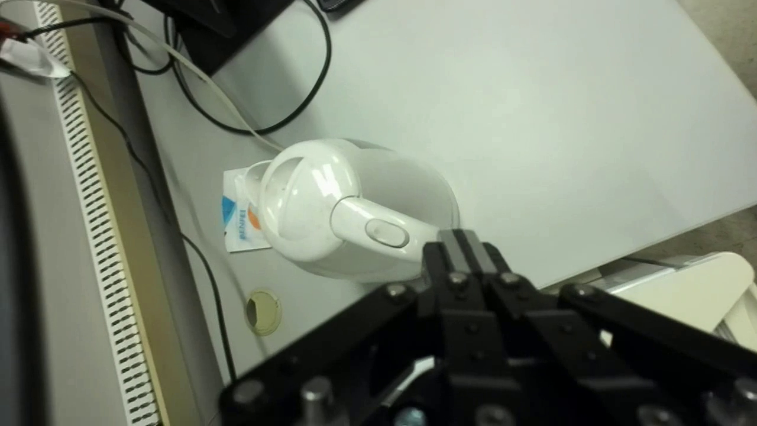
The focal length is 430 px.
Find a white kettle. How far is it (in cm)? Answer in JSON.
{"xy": [320, 202], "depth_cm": 37.9}
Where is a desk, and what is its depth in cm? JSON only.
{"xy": [592, 148], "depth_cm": 51.6}
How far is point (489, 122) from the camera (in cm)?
57.1
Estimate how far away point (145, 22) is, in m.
0.899
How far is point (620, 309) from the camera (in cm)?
11.5
